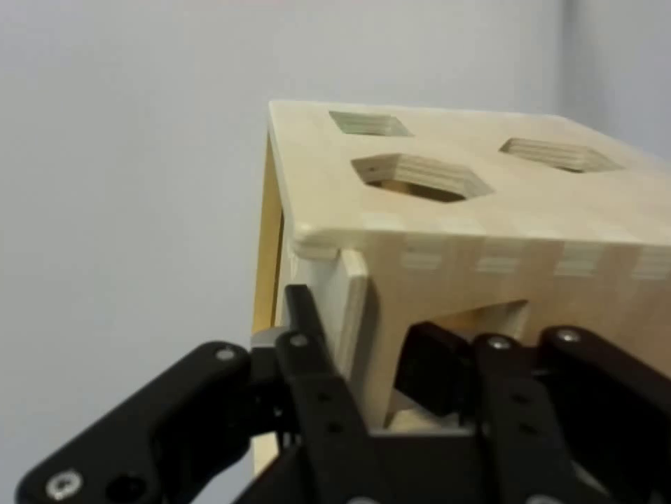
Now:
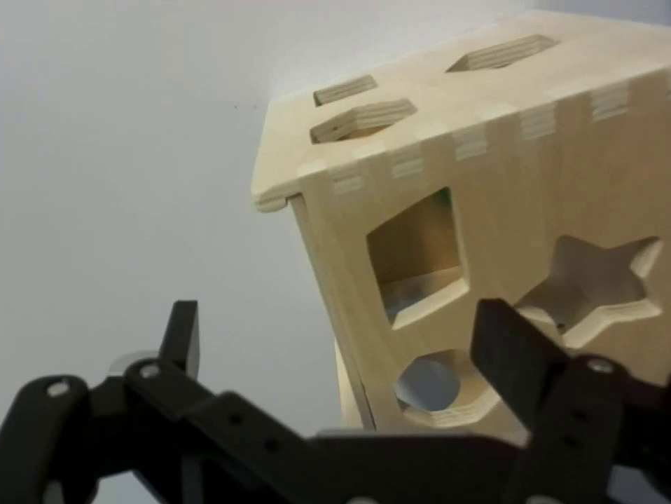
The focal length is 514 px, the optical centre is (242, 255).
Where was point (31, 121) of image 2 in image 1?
[71, 99]
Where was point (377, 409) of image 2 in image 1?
hidden
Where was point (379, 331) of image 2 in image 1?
hidden
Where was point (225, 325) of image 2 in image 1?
hidden
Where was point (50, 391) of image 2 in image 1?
on the gripper
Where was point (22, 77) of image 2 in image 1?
[74, 50]
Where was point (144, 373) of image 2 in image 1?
on the gripper
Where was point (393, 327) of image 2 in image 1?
hidden
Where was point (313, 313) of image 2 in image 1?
hidden
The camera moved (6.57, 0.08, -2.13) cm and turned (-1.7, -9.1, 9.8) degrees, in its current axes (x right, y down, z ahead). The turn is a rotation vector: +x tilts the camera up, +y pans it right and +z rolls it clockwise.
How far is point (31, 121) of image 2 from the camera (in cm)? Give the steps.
Same point in image 1: (71, 99)
Lens distortion: small
Without the rotation = (71, 99) rotated by (1.7, 9.1, -9.8) degrees = (132, 113)
Disparity in x = 132 - 31 = 101 px
Pixels from centre = 132 - 242 = -110 px
Depth = (focal length * move right - pixels from centre * move ahead) / disparity = (514 * 6.57 - (-110) * (-2.13)) / 101 = (3376.98 - 234.3) / 101 = 3142.68 / 101 = 31.1 cm
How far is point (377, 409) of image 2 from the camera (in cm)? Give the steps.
Same point in image 1: hidden, so can't triangulate
Estimated depth: about 20.7 cm
